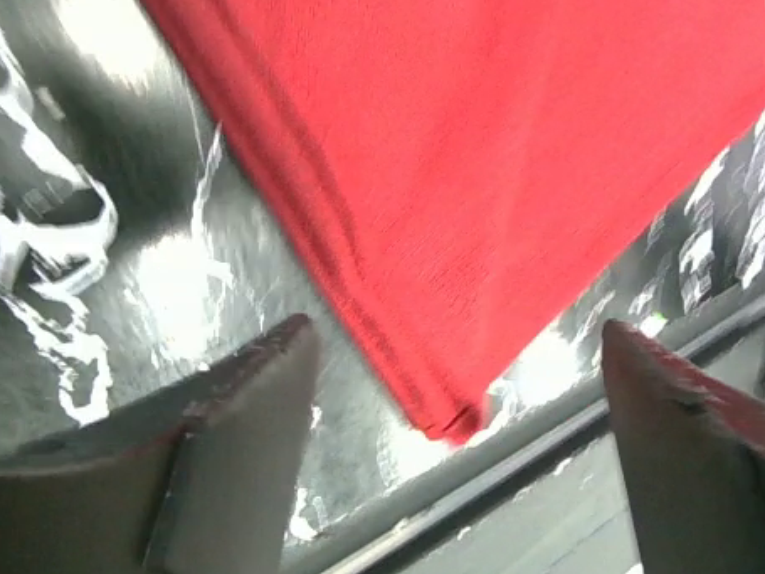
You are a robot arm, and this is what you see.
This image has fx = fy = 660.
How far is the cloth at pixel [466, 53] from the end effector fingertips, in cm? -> About 10.0 centimetres.
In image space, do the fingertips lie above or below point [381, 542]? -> Above.
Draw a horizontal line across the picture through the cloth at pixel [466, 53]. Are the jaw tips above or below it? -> Below.
